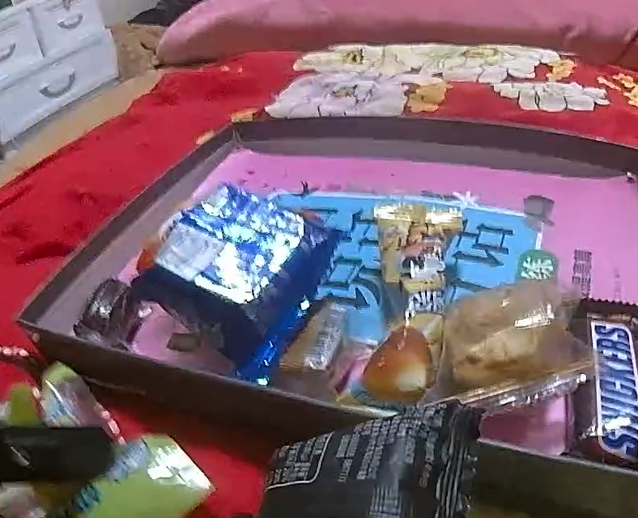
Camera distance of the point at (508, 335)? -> 150 mm.
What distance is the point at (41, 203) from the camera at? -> Looks like 428 mm.
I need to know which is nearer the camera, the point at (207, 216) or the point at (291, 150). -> I'd say the point at (207, 216).
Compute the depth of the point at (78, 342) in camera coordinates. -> The point at (78, 342) sits about 198 mm away.
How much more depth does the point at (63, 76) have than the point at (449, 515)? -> Looks like 1340 mm.
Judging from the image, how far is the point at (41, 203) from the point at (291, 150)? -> Somewhere around 251 mm.
